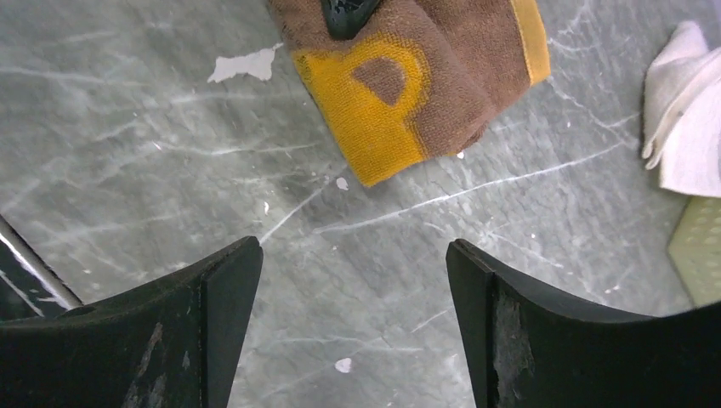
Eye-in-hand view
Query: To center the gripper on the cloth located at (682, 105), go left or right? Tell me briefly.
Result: Looks like right.
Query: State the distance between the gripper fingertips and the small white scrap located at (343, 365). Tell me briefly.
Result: approx 10 centimetres
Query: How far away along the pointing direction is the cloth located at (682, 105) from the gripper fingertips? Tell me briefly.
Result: Something like 20 centimetres.
